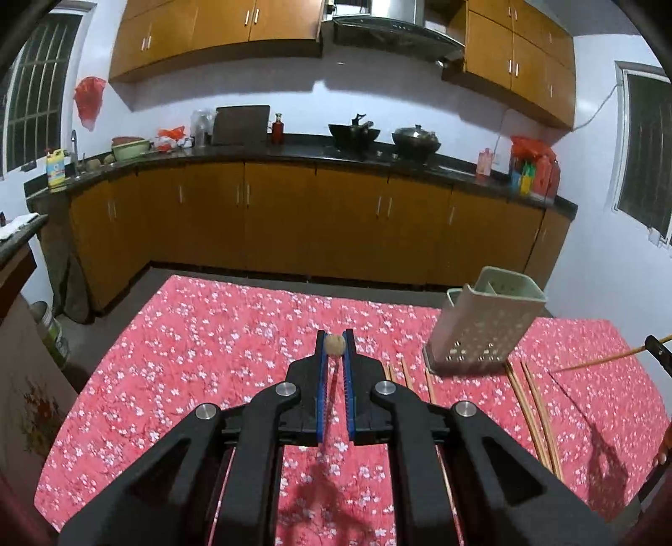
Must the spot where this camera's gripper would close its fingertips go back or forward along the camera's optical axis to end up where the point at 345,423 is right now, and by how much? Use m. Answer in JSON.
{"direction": "forward", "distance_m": 0.119}

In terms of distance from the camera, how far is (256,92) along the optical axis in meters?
1.458

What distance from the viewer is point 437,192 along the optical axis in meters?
1.308

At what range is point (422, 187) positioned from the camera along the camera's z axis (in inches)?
50.90

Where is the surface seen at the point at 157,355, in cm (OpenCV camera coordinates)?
(-24.1, 11.1, 27.8)

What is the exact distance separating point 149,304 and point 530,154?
2352 mm

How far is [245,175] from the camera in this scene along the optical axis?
48.96 inches

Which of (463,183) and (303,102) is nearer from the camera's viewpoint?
(463,183)

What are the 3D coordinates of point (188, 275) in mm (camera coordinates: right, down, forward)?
(-958, 16, 1506)

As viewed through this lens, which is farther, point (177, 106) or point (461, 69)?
point (177, 106)

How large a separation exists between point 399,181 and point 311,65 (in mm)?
1090

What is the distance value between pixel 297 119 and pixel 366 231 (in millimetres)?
963

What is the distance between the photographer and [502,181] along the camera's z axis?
1751 millimetres

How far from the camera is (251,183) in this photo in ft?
4.155

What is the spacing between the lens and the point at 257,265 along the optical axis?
5.003 feet

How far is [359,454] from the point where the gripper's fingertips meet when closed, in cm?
17.6

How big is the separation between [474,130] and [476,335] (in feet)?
6.495

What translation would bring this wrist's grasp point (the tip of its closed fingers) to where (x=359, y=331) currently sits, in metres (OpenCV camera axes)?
(0.037, 0.053, 0.253)

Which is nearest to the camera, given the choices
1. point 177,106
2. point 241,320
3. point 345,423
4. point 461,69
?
point 345,423

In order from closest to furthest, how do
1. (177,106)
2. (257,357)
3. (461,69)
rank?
1. (257,357)
2. (461,69)
3. (177,106)

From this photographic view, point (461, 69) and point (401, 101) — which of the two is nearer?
point (461, 69)

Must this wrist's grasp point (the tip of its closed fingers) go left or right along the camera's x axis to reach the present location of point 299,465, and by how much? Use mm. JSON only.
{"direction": "left", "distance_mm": 34}

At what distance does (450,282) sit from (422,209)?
0.561m

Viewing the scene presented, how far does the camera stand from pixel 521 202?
4.303ft

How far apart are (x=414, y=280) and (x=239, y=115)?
165.5 centimetres

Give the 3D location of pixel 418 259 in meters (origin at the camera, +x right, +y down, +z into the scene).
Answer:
(0.506, -0.082, 1.522)

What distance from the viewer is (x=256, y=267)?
153.2 cm
